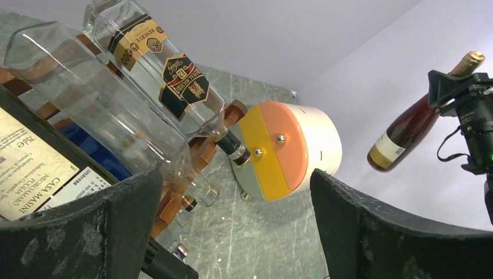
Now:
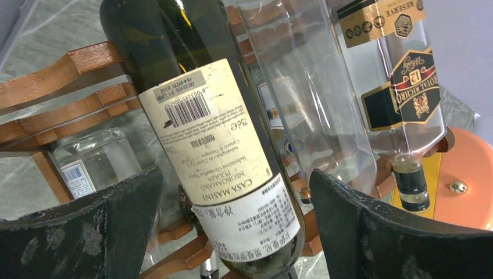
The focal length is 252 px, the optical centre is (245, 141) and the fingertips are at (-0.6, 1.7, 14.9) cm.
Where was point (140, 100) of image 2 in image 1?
out of view
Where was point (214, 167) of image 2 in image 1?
[17, 180]
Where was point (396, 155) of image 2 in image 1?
[202, 129]
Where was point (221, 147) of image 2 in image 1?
[15, 163]
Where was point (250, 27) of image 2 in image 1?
[32, 80]
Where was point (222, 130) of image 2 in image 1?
[10, 150]
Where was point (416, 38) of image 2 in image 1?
[169, 49]
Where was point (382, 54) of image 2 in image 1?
[151, 66]
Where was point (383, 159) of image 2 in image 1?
[203, 137]
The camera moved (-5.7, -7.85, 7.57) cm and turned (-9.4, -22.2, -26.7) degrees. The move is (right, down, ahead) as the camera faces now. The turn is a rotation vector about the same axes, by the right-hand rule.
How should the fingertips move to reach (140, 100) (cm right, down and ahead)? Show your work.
In image 1: out of view, so can't triangulate
Depth by eye ≈ 14.9 cm
Right of the camera = (x − centre x) × depth ÷ focal length = (140 − 245) × 14.9 ÷ 252 = -6.2 cm
Down from the camera = (y − centre y) × depth ÷ focal length = (100 − 141) × 14.9 ÷ 252 = -2.4 cm
Offset = (right, down, depth) − fingertips = (-6.2, -2.4, 14.9) − (-0.6, 1.7, 14.9) = (-5.6, -4.1, 0.0) cm
Between the fingers? no
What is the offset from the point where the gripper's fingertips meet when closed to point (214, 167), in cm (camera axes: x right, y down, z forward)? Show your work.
In image 1: (17, 180)
Lens distortion: small
With the camera's turn undone = (17, 180) rotated by (9.4, 22.2, 26.7) degrees = (163, 70)
Parallax in y = 70 − 167 = -97 px
Pixels from centre = 70 − 141 = -71 px
Depth = (focal length × move down − pixels from centre × move ahead) ÷ parallax = (252 × (-7.85) − (-71) × 7.57) ÷ (-97) = (-1978.2 − (-537.47)) ÷ (-97) = -1440.73 ÷ (-97) = 14.9 cm
Right of the camera = (x − centre x) × depth ÷ focal length = (214 − 245) × 14.9 ÷ 252 = -1.8 cm
Down from the camera = (y − centre y) × depth ÷ focal length = (167 − 141) × 14.9 ÷ 252 = 1.5 cm
Offset = (right, down, depth) − fingertips = (-1.8, 1.5, 14.9) − (-0.6, 1.7, 14.9) = (-1.2, -0.2, 0.0) cm
Between the fingers? yes
